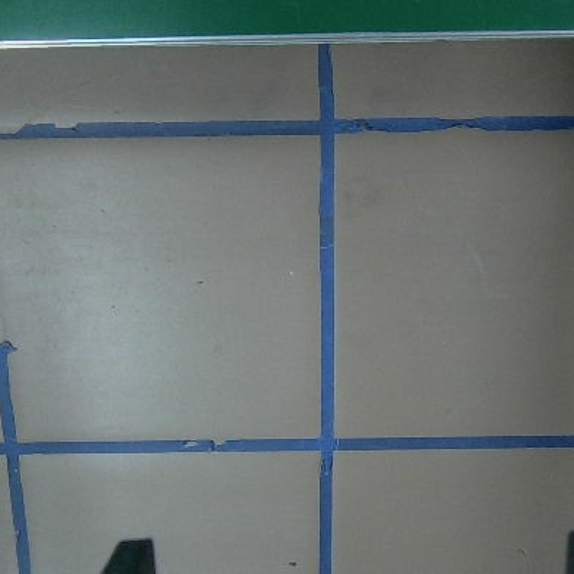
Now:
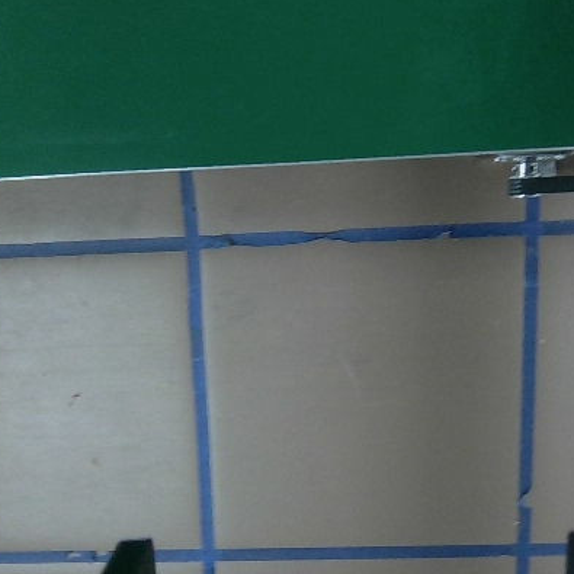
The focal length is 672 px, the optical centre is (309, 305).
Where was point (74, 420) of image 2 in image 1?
[196, 308]
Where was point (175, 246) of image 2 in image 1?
[309, 129]
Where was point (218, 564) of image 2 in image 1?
[336, 454]
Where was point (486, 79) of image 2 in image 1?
out of view
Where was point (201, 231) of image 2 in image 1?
[336, 115]
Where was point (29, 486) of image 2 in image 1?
[147, 374]
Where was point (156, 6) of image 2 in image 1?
out of view
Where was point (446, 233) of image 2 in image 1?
out of view
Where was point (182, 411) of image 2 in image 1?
[306, 300]
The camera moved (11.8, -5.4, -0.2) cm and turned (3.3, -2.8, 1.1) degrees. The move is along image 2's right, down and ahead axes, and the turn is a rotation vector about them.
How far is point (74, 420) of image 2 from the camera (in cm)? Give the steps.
Match in image 1: (196, 308)
Lens distortion: small
With the camera's turn undone = (196, 308) rotated by (-3.3, 2.8, -1.1) degrees = (230, 348)
Shift in x = 230 - 74 = 156 px
Pixels from centre = 230 - 309 = -79 px
Depth = (focal length × move right - pixels from centre × move ahead) / shift = (672 × 11.8 - (-79) × (-0.2)) / 156 = (7929.6 - 15.8) / 156 = 7913.8 / 156 = 50.7 cm
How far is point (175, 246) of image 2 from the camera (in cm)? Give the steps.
Match in image 1: (309, 129)
Lens distortion: small
With the camera's turn undone = (309, 129) rotated by (-3.3, 2.8, -1.1) degrees = (339, 169)
Shift in x = 339 - 175 = 164 px
Pixels from centre = 339 - 309 = 30 px
Depth = (focal length × move right - pixels from centre × move ahead) / shift = (672 × 11.8 - 30 × (-0.2)) / 164 = (7929.6 - (-6)) / 164 = 7935.6 / 164 = 48.4 cm
